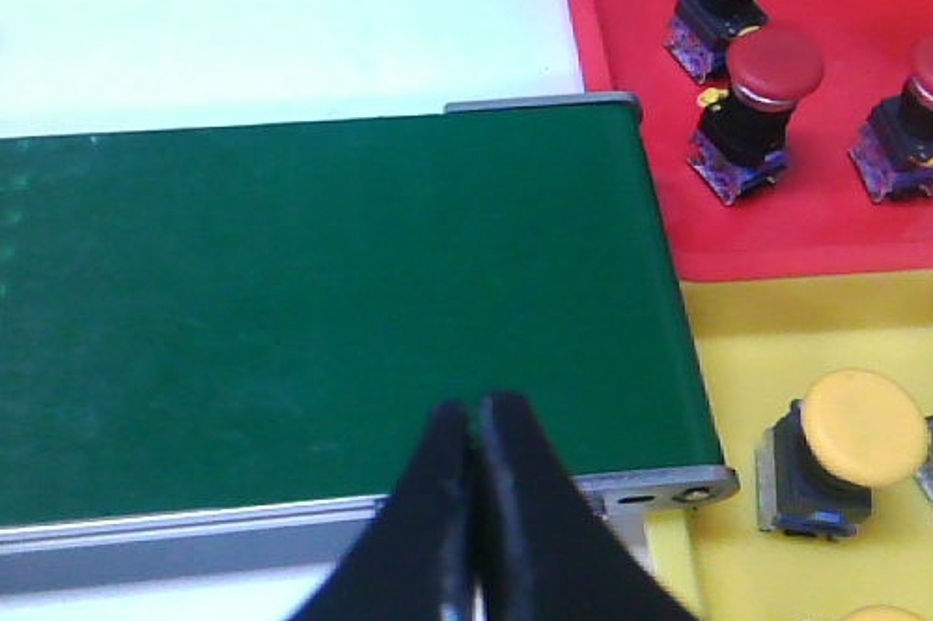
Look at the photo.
Input: I'm wondering whether the yellow-capped button located at (864, 427) is less wide than 2cm. Return a boolean.
Output: false
